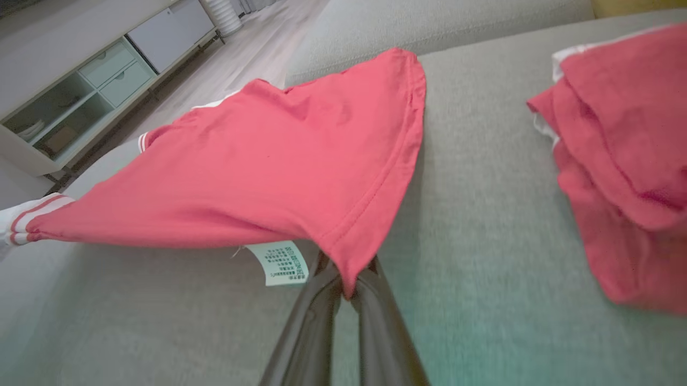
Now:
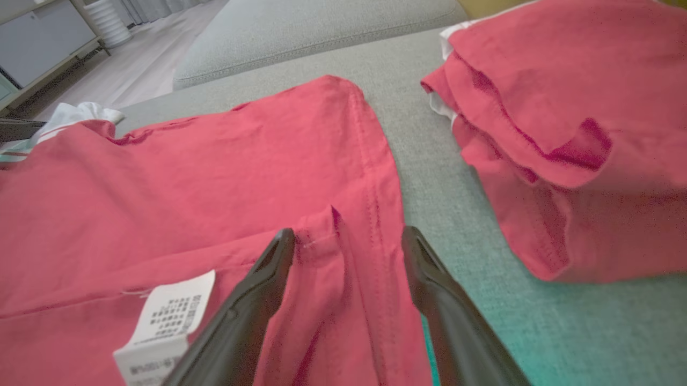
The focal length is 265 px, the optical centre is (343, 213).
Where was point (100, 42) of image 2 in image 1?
[217, 31]
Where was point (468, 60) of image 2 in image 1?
[578, 90]
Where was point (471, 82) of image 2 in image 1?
[578, 112]
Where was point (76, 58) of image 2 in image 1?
[198, 46]
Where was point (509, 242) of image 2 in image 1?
[591, 264]
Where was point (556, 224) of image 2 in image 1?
[637, 256]
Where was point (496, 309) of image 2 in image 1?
[567, 317]
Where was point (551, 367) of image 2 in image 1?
[607, 371]
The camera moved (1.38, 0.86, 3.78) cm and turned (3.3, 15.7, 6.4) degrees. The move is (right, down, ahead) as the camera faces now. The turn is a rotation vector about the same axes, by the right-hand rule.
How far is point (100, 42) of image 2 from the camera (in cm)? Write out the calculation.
Match in image 1: (217, 31)
Lens distortion: too large to triangulate
Estimated depth ≈ 215.1 cm
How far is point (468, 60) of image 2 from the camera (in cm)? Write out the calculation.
Match in image 1: (578, 90)
Lens distortion: too large to triangulate
Estimated depth ≈ 13.3 cm
